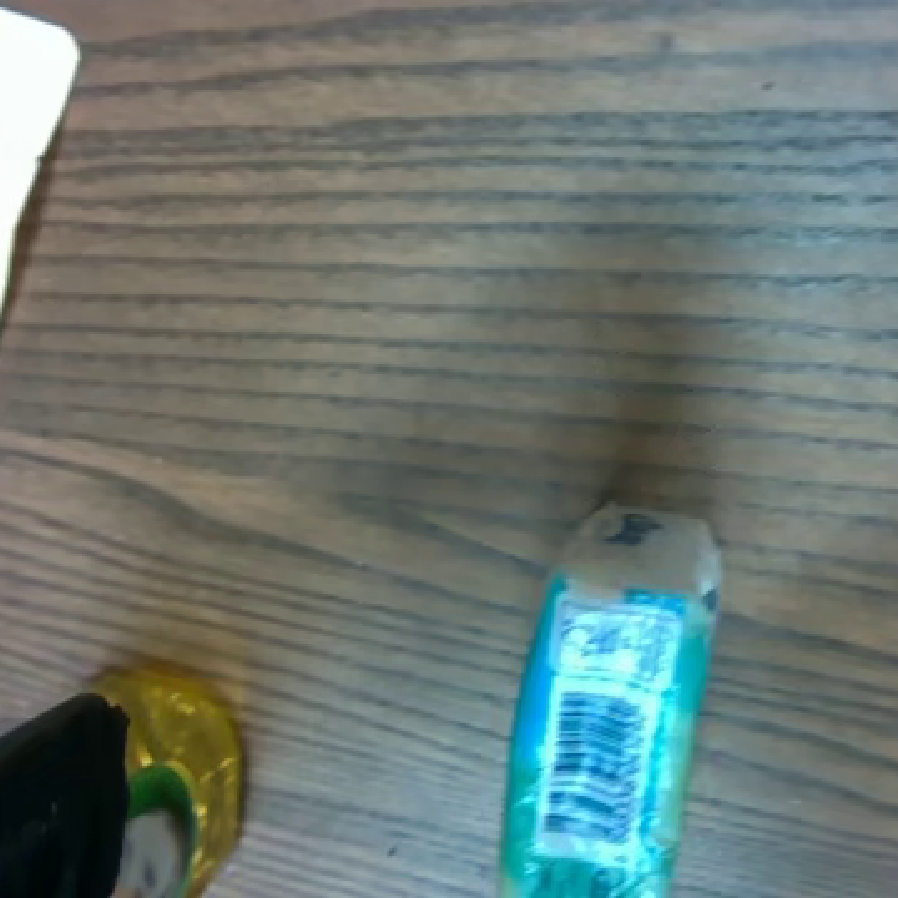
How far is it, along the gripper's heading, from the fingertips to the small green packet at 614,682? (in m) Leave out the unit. 0.024
